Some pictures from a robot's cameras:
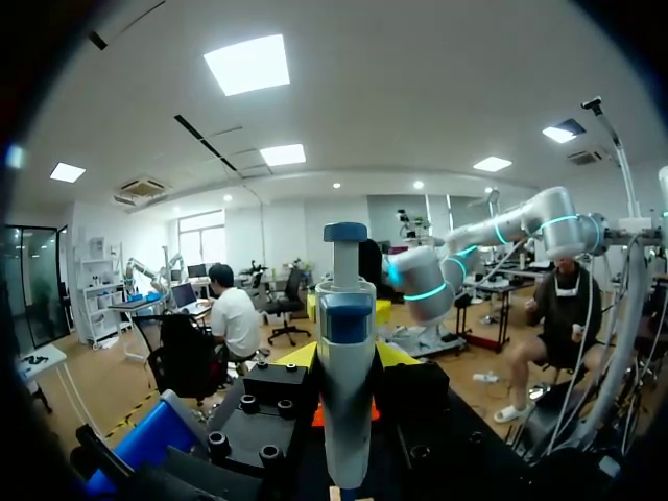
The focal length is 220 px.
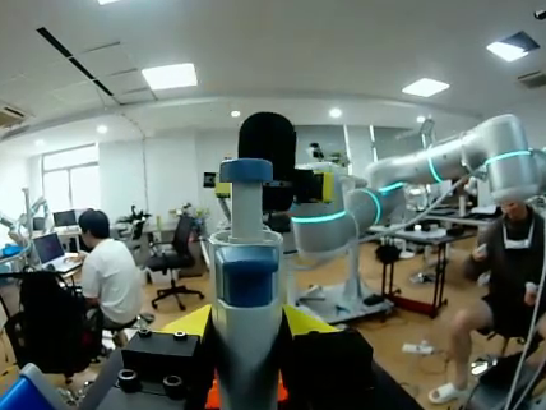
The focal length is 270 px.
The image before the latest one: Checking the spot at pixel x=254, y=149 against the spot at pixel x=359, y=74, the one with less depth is the spot at pixel x=359, y=74.
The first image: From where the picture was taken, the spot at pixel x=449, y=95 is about 1.58 m away.
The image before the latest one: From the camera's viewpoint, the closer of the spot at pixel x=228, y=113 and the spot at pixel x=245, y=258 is the spot at pixel x=228, y=113.
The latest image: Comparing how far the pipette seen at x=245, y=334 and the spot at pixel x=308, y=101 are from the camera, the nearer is the pipette seen at x=245, y=334.
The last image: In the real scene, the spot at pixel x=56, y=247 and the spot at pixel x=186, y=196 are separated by 3.38 m, point to point.
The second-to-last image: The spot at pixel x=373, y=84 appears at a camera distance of 1.54 m.
